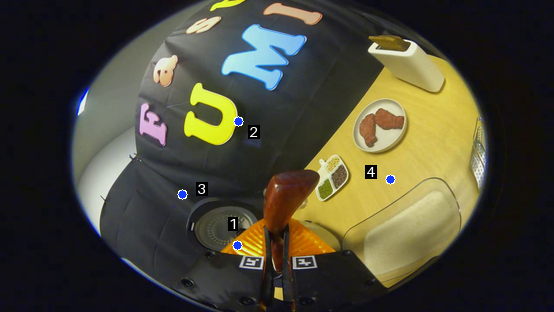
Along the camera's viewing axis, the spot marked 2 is 24.9 inches out.
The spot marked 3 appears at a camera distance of 34.0 inches.
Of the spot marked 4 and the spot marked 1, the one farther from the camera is the spot marked 4.
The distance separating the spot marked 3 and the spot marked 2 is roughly 31.6 inches.
